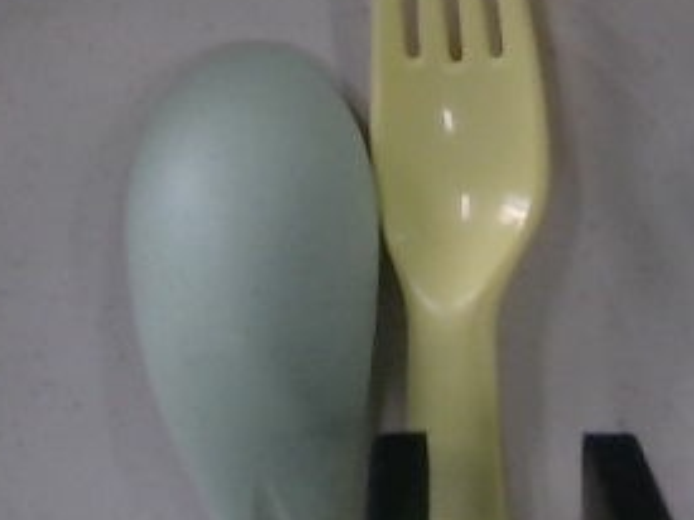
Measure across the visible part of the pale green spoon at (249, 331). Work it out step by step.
Real span: about 3.4 cm
Opposite edges: (135, 331), (374, 331)
Span in the image = 374 - 135 = 239 px
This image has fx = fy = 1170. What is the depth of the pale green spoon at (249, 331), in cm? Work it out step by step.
Distance = focal length * real span / span in the image = 1170 * 3.4 / 239 = 16.6 cm
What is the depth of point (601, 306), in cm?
17.3
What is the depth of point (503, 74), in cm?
16.1
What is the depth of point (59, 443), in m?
0.179
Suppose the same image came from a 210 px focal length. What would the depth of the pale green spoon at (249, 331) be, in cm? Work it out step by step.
Distance = focal length * real span / span in the image = 210 * 3.4 / 239 = 3.0 cm
